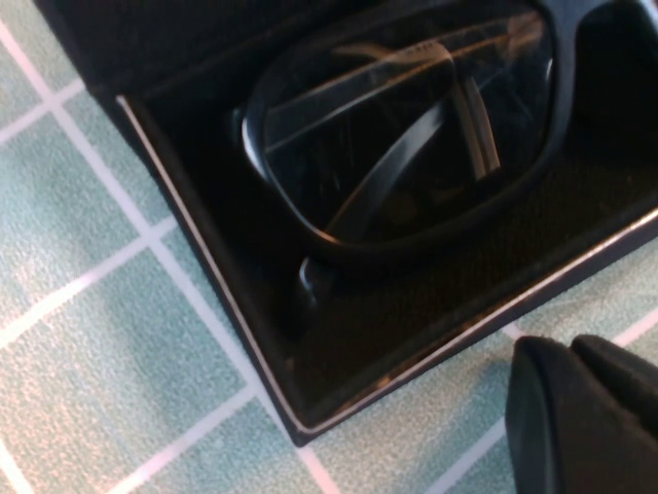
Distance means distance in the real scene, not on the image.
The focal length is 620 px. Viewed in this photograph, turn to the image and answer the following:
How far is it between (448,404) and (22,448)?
0.092 metres

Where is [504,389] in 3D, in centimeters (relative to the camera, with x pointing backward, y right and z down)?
(-13.3, 3.8, 2.9)

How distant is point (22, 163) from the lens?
0.152 m

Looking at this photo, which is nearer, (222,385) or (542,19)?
(542,19)

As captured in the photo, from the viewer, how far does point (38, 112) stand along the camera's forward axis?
0.155 metres

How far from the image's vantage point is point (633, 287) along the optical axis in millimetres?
138

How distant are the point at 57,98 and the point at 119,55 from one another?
0.182 feet

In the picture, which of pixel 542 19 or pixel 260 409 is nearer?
pixel 542 19

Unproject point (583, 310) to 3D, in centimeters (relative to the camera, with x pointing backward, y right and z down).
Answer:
(-13.7, 5.7, 1.2)

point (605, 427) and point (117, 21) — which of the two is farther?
point (117, 21)

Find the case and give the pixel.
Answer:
(259, 298)

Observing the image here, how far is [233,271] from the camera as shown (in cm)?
10.4

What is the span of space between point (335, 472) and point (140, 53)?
0.091m

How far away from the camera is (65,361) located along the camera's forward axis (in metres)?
0.138

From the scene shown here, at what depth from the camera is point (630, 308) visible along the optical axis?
13.7 centimetres

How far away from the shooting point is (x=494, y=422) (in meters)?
0.132

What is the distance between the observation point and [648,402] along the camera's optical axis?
0.086 meters

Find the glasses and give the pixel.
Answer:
(411, 135)

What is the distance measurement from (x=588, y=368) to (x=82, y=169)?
0.119 m
